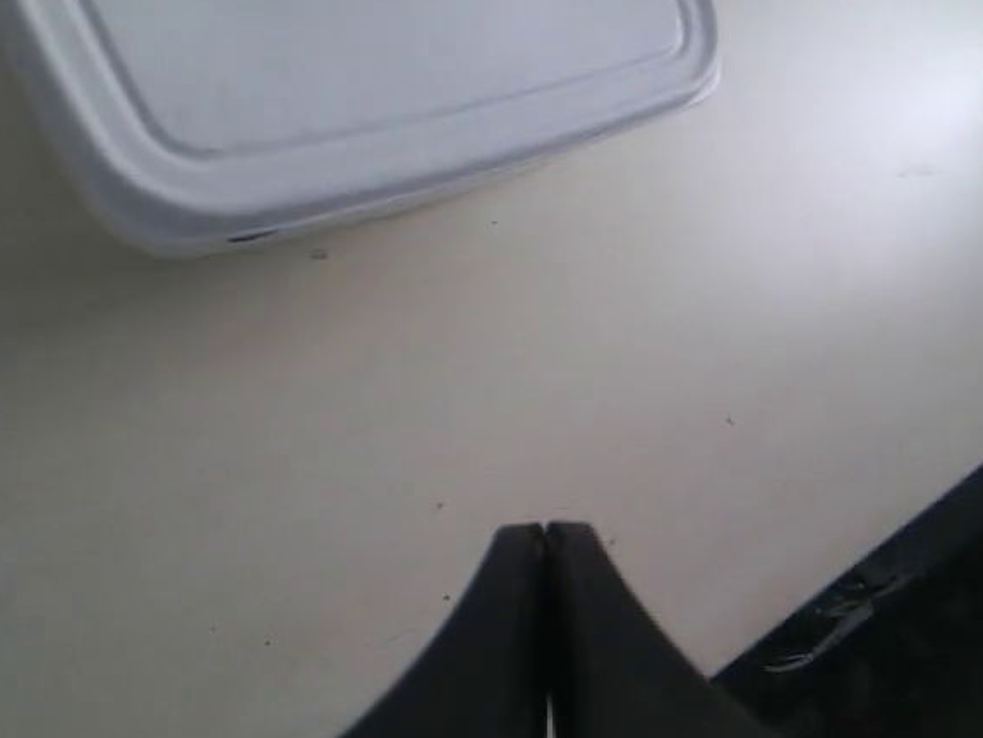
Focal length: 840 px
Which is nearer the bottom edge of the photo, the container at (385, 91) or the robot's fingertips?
The robot's fingertips.
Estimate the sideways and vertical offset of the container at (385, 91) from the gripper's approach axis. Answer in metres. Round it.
Left by 0.04 metres, up by 0.06 metres.
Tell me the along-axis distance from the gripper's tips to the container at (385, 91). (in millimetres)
~114 millimetres.
